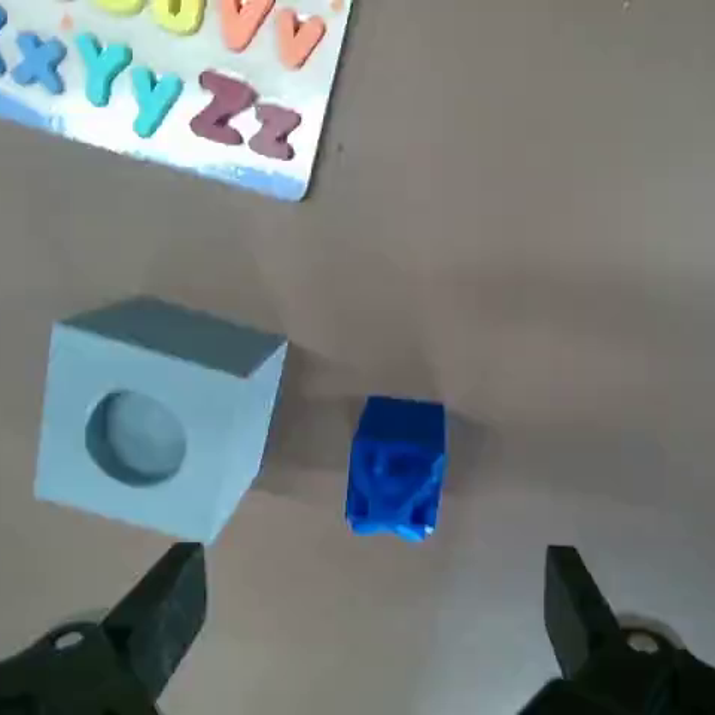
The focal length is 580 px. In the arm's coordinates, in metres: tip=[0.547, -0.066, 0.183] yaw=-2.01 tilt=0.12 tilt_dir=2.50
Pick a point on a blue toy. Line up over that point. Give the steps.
Blue toy: at (398, 465)
Spot straight below the gripper: (408, 375)
Error right in the image ≈ -0.002 m
Error up in the image ≈ -0.025 m
Image right, in the arm's axes = (cos(yaw), sin(yaw)) = (cos(-2.01), sin(-2.01)) = (-0.425, -0.905)
Image up, in the arm's axes = (-sin(yaw), cos(yaw)) = (0.905, -0.425)
Move = error right · image right + error up · image up = -0.002 · (-0.425, -0.905) + (-0.025) · (0.905, -0.425) = (-0.022, 0.012) m
New position = tip + move = (0.547, -0.066) + (-0.022, 0.012) = (0.525, -0.054) m
Distance to move = √((-0.022)² + 0.012²) = 0.025 m
Already lined up (within 0.02 m)? 0.025 ≥ 0.02, so no
